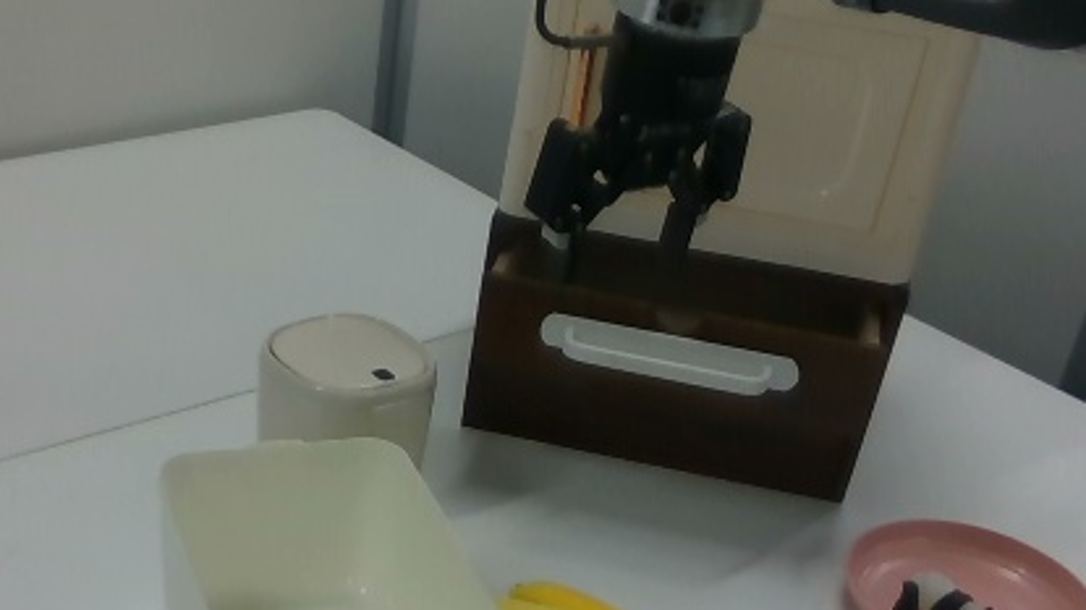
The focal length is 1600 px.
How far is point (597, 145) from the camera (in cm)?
95.7
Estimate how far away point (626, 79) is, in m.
0.934
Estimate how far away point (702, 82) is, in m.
0.924
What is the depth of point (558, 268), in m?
1.000
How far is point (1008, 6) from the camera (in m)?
0.658
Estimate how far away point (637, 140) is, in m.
0.961
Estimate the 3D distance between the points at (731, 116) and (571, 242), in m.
0.129
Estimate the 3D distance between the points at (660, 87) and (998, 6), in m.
0.280
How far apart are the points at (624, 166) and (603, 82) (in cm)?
5.1
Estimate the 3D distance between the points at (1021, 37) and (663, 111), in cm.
28.9
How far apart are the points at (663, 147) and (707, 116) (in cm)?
4.1
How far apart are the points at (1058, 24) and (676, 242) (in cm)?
40.3
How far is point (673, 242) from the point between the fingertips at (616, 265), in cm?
4.5
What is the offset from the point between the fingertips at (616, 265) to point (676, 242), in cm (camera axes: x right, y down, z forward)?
4.1, -1.7, 0.9
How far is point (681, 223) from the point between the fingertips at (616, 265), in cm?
5.1
